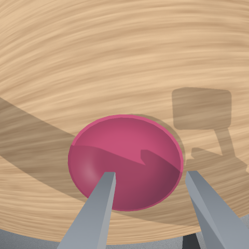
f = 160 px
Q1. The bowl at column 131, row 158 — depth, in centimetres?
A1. 17.5 cm

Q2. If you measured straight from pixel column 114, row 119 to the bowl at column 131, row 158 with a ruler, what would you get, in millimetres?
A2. 55 mm

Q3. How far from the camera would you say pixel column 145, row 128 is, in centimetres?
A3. 15.4 cm

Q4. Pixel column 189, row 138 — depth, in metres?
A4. 0.169 m

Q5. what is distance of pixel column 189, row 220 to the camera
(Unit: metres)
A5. 0.214 m

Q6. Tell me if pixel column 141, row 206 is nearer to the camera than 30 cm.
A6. Yes

